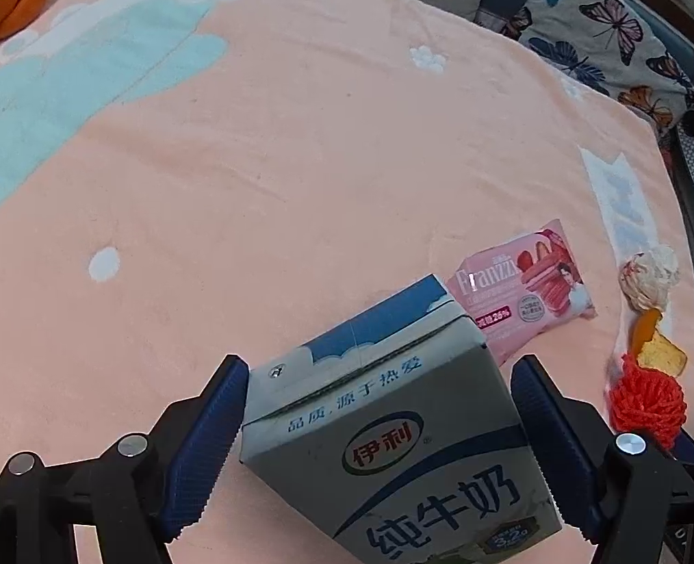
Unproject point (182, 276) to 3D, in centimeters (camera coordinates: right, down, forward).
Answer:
(-9.1, -0.2, 22.1)

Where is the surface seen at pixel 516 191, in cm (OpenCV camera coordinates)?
(13.6, -7.2, 31.5)

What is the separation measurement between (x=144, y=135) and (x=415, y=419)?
0.853 ft

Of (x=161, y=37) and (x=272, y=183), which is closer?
(x=272, y=183)

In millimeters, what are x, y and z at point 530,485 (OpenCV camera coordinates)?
(53, 62, 107)

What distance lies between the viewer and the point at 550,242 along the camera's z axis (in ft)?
0.854

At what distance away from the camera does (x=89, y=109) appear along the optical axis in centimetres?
25.5

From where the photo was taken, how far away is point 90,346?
19.1cm

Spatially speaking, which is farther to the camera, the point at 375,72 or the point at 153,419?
the point at 375,72

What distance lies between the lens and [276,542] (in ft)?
0.561

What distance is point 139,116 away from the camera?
0.860 ft

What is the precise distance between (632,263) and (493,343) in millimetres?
168

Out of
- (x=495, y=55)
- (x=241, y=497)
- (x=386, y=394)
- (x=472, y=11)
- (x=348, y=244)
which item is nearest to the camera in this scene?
(x=386, y=394)

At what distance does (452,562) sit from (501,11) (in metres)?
1.243

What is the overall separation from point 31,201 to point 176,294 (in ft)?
0.417

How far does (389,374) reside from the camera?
0.326ft

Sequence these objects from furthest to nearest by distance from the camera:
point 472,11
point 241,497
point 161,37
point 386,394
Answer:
point 472,11, point 161,37, point 241,497, point 386,394

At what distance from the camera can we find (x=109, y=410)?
7.08 inches

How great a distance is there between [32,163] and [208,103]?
0.140m

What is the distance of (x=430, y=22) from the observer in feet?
1.359

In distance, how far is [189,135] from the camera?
10.43 inches

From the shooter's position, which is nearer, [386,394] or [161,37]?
[386,394]

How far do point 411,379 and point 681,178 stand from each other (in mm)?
1342
